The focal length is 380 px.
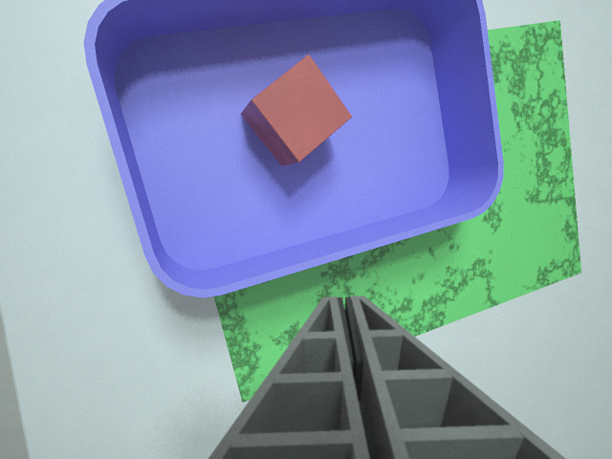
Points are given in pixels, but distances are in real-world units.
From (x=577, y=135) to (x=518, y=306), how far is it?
18.5cm

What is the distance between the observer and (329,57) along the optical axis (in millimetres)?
296

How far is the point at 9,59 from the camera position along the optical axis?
0.238 m

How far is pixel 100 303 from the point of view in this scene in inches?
10.59

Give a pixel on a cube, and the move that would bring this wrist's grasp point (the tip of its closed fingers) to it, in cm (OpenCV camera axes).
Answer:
(295, 113), offset (-1.6, -9.6, 15.0)

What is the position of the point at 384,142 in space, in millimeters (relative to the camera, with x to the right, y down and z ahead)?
(67, -74, 319)

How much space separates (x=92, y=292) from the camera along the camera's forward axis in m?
0.266

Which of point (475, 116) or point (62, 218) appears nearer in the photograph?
point (62, 218)

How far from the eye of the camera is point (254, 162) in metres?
0.287

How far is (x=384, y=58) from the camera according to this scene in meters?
0.310

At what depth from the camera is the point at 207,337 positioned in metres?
0.294

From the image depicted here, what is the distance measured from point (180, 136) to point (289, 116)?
0.084m

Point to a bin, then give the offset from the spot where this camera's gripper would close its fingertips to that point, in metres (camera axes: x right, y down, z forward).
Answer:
(340, 190), offset (0.020, -0.053, 0.218)

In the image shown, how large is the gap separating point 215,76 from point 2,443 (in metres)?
1.367

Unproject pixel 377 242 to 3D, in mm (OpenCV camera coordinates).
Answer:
(50, 9, 263)

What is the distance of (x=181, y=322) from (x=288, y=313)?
84 millimetres

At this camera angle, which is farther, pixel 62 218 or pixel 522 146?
pixel 522 146

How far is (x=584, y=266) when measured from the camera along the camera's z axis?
41.1cm

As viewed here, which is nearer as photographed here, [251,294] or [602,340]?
[251,294]
